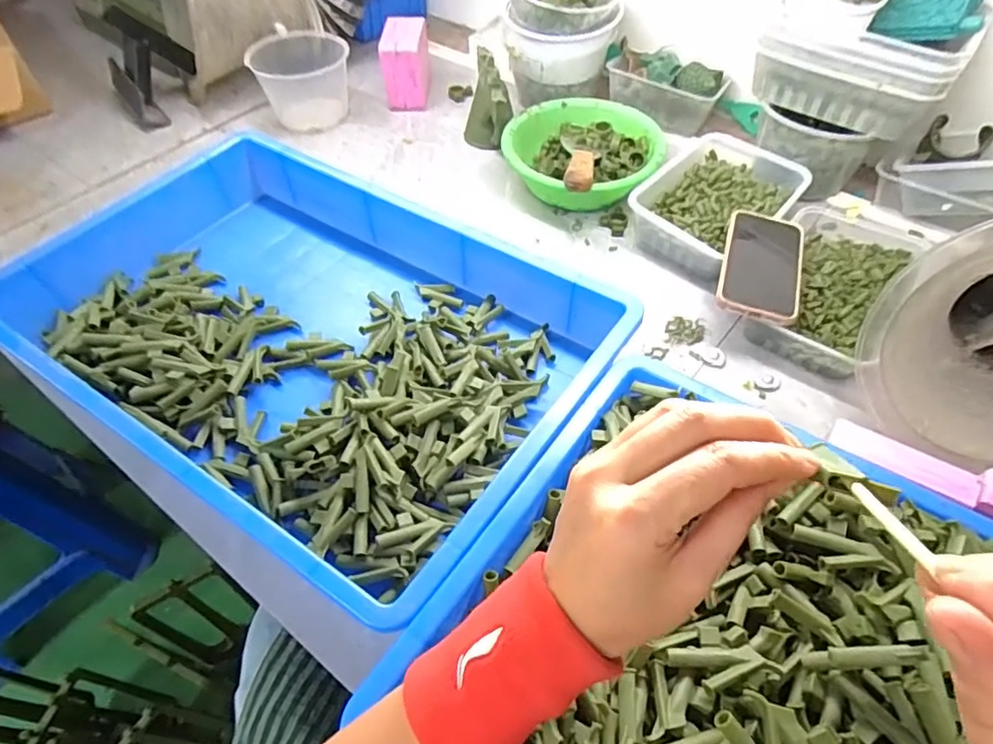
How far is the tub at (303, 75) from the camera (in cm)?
85.4
